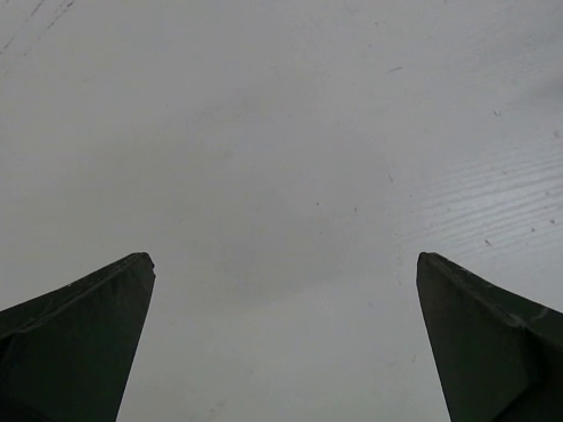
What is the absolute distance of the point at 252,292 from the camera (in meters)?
0.334

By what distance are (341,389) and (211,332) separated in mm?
104

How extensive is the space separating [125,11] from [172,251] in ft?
0.793

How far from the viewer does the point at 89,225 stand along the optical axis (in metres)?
0.388

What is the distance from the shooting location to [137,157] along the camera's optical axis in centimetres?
38.9

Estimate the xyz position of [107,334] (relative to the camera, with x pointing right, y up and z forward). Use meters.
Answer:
(-0.046, -0.033, 0.119)

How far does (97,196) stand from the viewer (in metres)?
0.393

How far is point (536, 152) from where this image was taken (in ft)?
0.981

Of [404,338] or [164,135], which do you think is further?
[164,135]

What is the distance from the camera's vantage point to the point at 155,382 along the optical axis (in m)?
0.340

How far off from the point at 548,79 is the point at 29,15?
48.9 cm

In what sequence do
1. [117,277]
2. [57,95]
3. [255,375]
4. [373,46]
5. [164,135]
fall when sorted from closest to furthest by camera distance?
1. [117,277]
2. [255,375]
3. [373,46]
4. [164,135]
5. [57,95]

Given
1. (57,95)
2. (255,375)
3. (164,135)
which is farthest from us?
(57,95)

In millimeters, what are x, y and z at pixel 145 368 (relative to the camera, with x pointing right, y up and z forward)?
(-105, -121, 345)

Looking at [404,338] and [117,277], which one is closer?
[117,277]

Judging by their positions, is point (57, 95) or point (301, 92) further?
point (57, 95)

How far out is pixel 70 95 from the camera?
427 mm

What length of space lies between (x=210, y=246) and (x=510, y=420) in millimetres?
287

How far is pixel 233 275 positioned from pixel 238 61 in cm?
18.2

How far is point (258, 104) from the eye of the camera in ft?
1.208

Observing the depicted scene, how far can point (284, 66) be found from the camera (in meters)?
0.369

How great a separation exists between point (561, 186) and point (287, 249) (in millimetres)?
193

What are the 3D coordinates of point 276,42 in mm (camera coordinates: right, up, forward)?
(-4, 142, 376)
